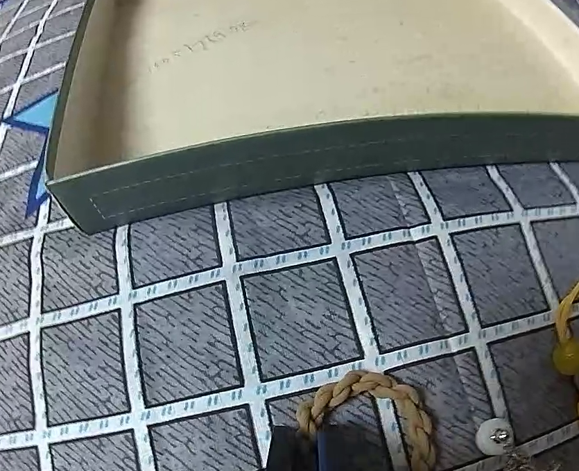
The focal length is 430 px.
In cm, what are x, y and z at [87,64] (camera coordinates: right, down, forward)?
(-9.8, -8.9, 18.4)

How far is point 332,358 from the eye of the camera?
0.429 feet

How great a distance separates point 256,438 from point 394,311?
0.061 metres

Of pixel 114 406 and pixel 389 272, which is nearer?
pixel 114 406

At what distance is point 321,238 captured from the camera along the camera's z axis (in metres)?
0.154

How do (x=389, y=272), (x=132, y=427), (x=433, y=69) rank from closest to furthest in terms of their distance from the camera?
(x=132, y=427), (x=389, y=272), (x=433, y=69)

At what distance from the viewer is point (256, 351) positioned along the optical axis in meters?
0.132

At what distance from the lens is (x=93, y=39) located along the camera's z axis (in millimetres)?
200

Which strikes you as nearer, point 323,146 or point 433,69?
point 323,146

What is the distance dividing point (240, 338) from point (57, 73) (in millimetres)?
204

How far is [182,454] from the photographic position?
0.378ft

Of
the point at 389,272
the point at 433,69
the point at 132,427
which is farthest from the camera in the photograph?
the point at 433,69

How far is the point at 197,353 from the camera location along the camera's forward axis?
0.132m

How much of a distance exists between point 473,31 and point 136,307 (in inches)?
9.68

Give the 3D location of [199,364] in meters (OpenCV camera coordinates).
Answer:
(-0.029, 0.040, 0.130)

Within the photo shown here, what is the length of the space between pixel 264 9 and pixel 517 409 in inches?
9.63

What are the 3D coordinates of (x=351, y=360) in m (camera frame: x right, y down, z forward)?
(0.020, 0.039, 0.130)

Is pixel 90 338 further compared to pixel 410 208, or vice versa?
pixel 410 208

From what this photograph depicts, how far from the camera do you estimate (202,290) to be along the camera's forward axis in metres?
0.143

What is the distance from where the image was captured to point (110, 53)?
21.5 cm

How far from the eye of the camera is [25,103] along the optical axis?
0.208 m

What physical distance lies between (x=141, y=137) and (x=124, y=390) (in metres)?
0.108

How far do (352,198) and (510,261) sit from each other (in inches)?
2.58
